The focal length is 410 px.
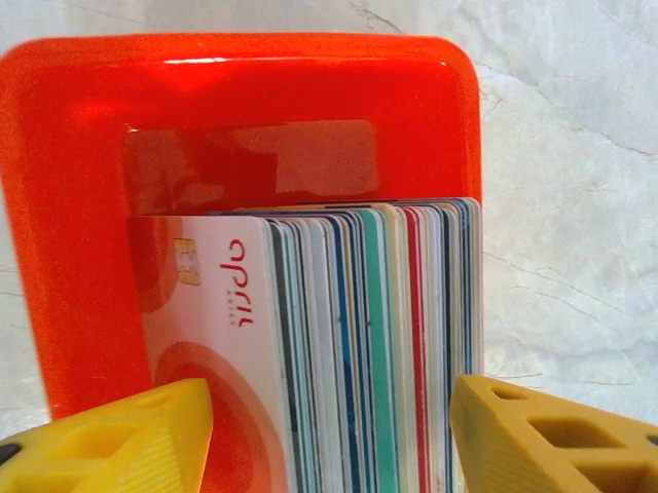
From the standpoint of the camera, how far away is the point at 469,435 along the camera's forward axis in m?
0.08

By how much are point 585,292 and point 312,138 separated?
121 mm

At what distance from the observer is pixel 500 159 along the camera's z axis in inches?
5.41

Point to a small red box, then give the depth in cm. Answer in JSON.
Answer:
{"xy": [93, 205], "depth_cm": 10.4}

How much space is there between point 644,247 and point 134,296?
0.18 meters

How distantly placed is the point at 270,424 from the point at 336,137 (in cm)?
8.2

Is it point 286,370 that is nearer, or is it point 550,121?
point 286,370

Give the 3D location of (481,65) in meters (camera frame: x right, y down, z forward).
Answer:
(0.051, -0.060, 0.130)

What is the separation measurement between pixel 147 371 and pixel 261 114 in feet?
0.26

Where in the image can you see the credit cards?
[360, 339]

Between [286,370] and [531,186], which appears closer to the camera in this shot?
[286,370]

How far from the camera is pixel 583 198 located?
0.484 feet

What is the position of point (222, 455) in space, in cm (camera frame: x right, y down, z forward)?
(-2.4, 4.9, 9.4)

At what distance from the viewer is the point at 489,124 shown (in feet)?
0.44

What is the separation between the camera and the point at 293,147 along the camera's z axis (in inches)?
4.71

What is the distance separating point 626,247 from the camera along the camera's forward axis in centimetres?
15.5

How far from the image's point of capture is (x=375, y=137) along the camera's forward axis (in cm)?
12.5

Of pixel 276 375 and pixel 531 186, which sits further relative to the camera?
pixel 531 186

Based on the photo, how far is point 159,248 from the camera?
0.10 meters
